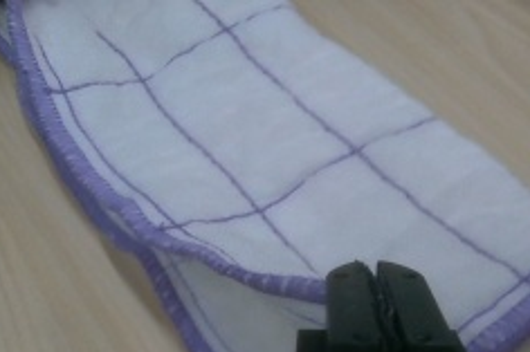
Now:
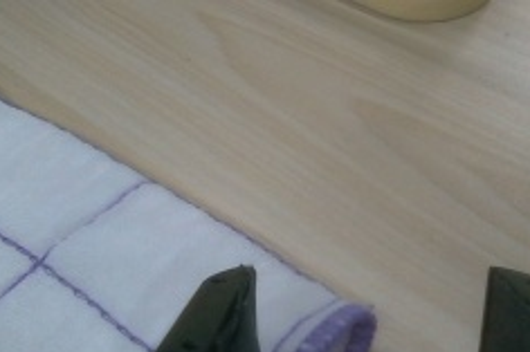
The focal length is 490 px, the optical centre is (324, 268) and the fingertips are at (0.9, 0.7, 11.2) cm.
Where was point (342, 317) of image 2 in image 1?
out of view
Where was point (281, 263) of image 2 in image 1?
out of view
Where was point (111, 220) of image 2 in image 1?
[412, 137]
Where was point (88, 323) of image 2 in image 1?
[395, 200]
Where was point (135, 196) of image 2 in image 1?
[431, 125]
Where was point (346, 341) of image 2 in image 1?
out of view
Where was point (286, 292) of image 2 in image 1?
out of view
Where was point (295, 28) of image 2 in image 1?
out of view
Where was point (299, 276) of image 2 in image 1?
out of view
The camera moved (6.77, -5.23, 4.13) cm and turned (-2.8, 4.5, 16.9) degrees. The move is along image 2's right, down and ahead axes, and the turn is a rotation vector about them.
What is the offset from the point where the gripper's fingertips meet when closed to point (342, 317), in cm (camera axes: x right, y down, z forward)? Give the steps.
Match in image 1: out of view, so can't triangulate
Estimated depth ≈ 12.8 cm
Right of the camera = (x − centre x) × depth ÷ focal length = (342 − 324) × 12.8 ÷ 490 = 0.5 cm
Down from the camera = (y − centre y) × depth ÷ focal length = (317 − 268) × 12.8 ÷ 490 = 1.3 cm
Offset = (right, down, depth) − fingertips = (0.5, 1.3, 12.8) − (0.9, 0.7, 11.2) = (-0.4, 0.6, 1.6) cm
Between the fingers? maybe
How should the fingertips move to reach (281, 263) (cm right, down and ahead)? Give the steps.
Match in image 1: out of view, so can't triangulate
Estimated depth ≈ 14.5 cm
Right of the camera = (x − centre x) × depth ÷ focal length = (281 − 324) × 14.5 ÷ 490 = -1.3 cm
Down from the camera = (y − centre y) × depth ÷ focal length = (263 − 268) × 14.5 ÷ 490 = -0.1 cm
Offset = (right, down, depth) − fingertips = (-1.3, -0.1, 14.5) − (0.9, 0.7, 11.2) = (-2.2, -0.8, 3.3) cm
Between the fingers? no
